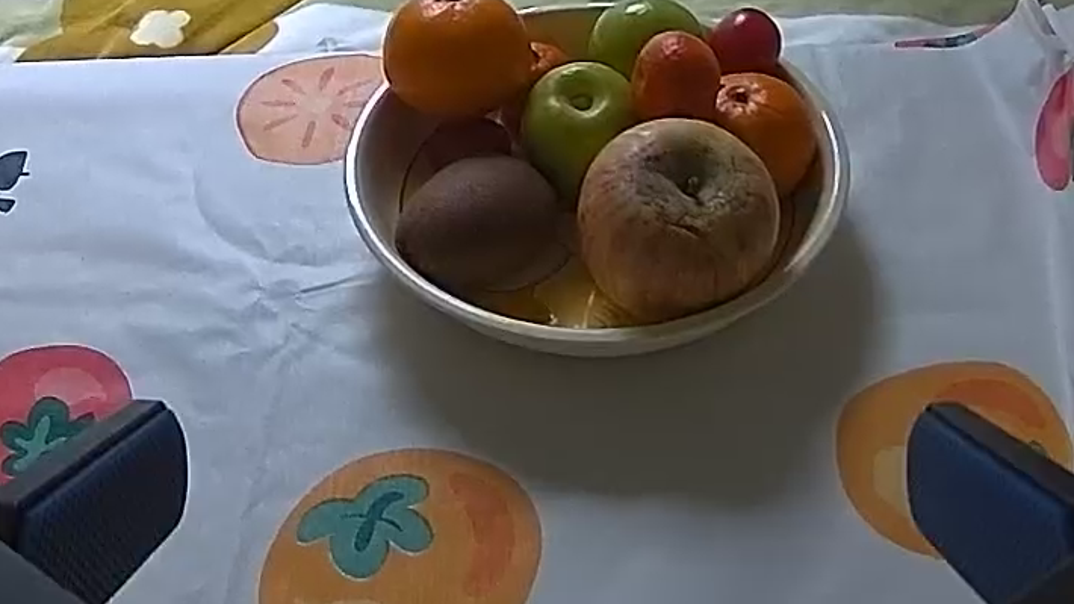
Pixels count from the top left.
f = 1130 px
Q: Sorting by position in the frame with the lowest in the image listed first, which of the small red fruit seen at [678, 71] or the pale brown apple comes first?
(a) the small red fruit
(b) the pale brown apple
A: b
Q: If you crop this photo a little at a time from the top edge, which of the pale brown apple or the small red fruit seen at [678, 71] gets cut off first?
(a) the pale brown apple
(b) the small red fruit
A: b
